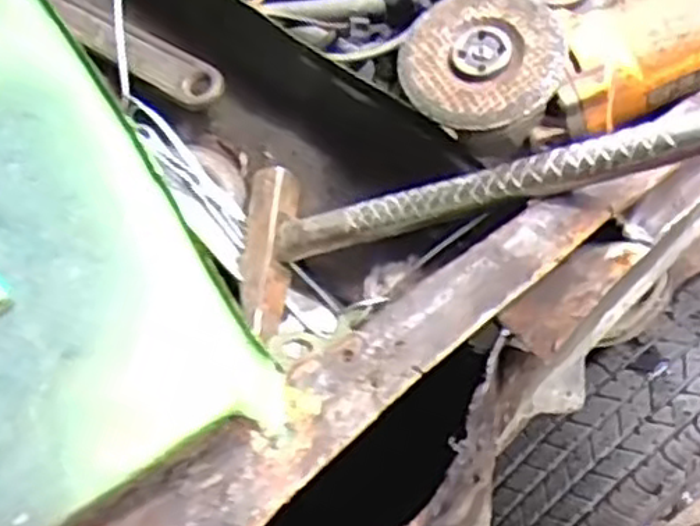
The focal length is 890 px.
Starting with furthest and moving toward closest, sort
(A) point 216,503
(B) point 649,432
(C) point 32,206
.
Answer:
(B) point 649,432
(C) point 32,206
(A) point 216,503

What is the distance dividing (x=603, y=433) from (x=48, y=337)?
558 mm

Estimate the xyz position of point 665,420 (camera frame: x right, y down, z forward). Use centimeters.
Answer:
(28.5, 14.3, 77.5)

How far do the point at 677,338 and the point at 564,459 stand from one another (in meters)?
0.156

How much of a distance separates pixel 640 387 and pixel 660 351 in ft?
0.136

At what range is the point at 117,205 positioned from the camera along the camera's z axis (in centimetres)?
41.1

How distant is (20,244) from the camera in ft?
1.299

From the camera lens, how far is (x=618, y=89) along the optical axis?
0.470 m

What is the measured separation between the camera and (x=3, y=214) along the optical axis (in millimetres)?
405

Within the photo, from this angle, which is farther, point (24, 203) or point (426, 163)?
point (426, 163)

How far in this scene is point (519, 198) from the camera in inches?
17.58

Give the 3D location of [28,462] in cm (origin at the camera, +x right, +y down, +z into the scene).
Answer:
(-11.7, 7.4, 34.4)

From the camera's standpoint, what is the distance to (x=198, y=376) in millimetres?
384

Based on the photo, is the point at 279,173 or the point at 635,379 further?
the point at 635,379

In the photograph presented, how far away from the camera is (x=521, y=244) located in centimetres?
43.5

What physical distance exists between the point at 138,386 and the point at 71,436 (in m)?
0.031

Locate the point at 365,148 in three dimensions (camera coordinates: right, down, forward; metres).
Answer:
(0.010, -0.068, 0.536)

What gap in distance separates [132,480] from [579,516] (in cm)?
54.6

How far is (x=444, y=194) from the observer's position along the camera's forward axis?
1.530 ft

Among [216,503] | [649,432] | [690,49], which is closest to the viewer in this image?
[216,503]

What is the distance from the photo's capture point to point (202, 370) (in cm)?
38.7

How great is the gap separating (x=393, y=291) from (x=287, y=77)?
0.473 feet
